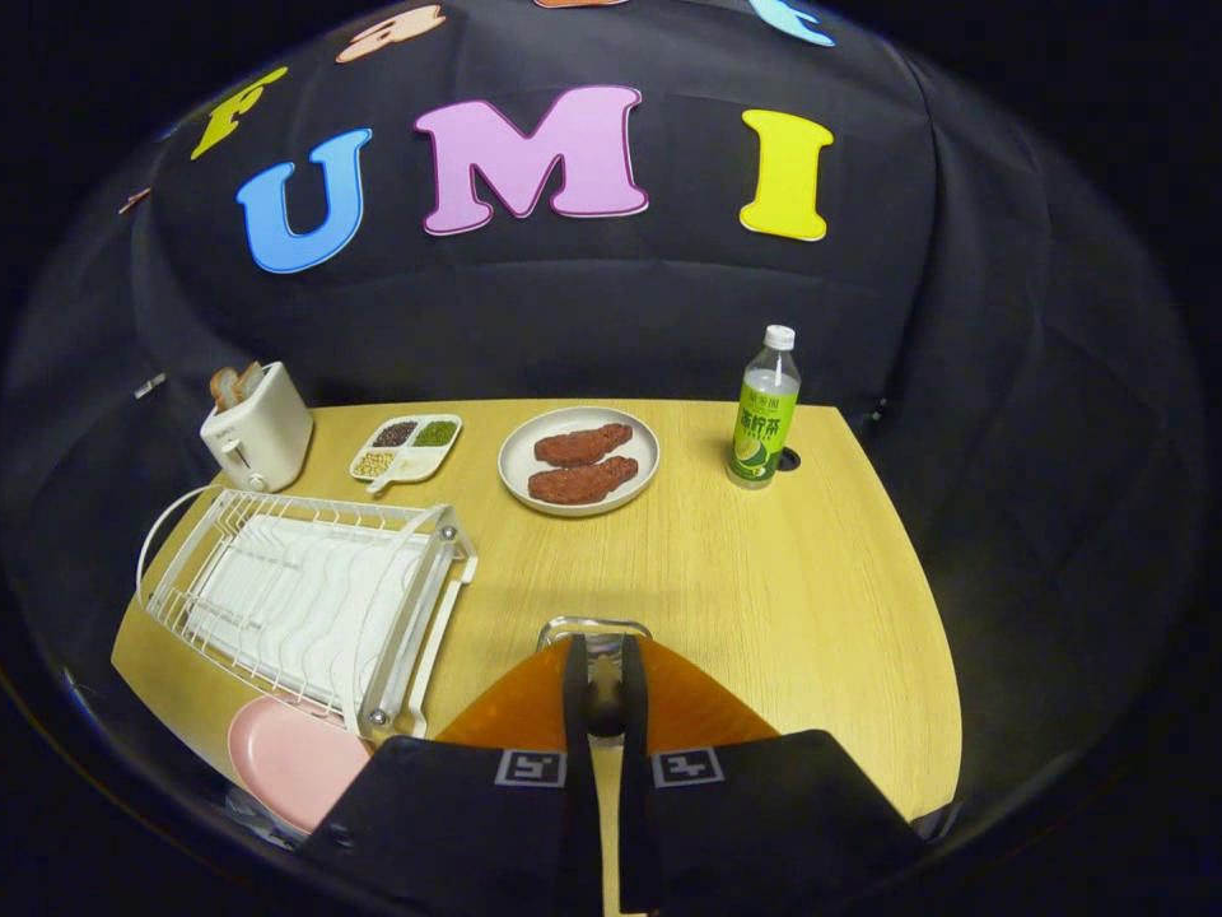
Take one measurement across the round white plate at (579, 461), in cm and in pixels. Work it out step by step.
Real size ≈ 19.7 cm
Opposite edges: (498, 461), (658, 461)
Size in pixels = 658 - 498 = 160 px
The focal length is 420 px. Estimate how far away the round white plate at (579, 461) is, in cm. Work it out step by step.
Depth = focal length × real size / size in pixels = 420 × 19.7 / 160 = 51.7 cm
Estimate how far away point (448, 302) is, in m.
0.604
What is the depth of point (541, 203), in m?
0.489
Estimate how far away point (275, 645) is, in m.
0.302
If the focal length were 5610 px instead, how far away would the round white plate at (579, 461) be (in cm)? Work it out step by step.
Depth = focal length × real size / size in pixels = 5610 × 19.7 / 160 = 690.7 cm
